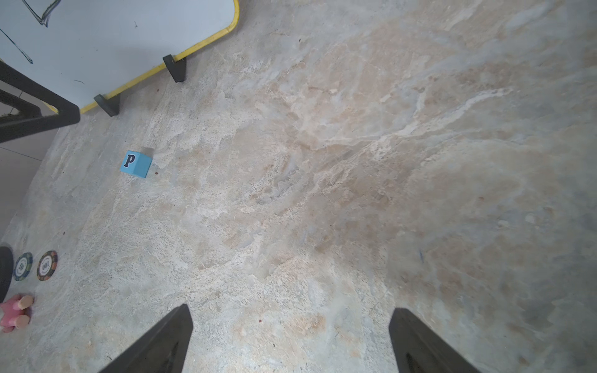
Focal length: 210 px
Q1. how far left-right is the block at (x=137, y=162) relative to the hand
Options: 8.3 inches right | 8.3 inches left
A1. 8.3 inches left

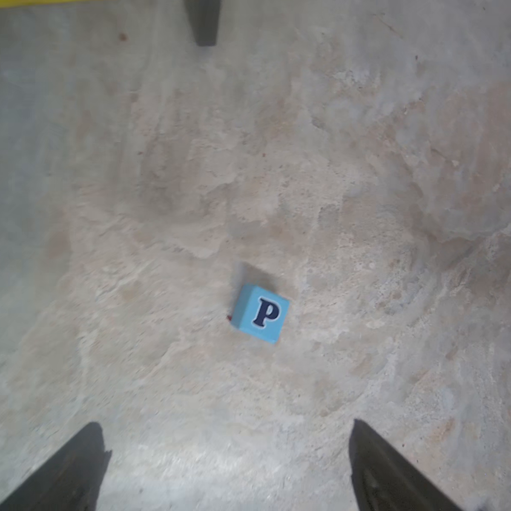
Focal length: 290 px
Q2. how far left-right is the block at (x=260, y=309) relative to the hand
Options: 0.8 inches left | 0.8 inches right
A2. 0.8 inches right

